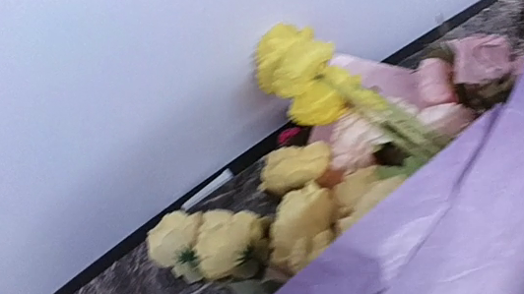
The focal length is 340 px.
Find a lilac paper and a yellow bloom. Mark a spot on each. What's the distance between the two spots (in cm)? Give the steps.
Lilac paper: pixel (479, 269), depth ≈ 13.7 cm
Yellow bloom: pixel (319, 105), depth ≈ 23.6 cm
Gap across the image ≈ 11.4 cm
Depth gap = 23.6 - 13.7 = 9.9 cm
Total distance = √(gap across the image² + depth gap²) = √(11.4² + 9.9²) = 15.1 cm
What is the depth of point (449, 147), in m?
0.166
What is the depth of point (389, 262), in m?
0.149
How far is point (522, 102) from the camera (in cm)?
17.7
